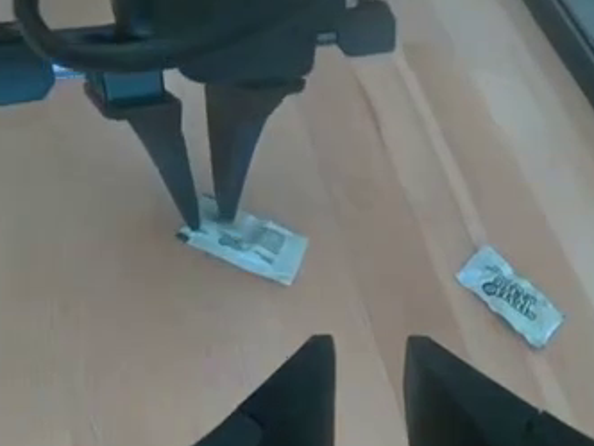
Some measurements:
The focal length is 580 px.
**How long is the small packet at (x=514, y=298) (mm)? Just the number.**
61

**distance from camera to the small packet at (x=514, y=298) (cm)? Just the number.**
32.2

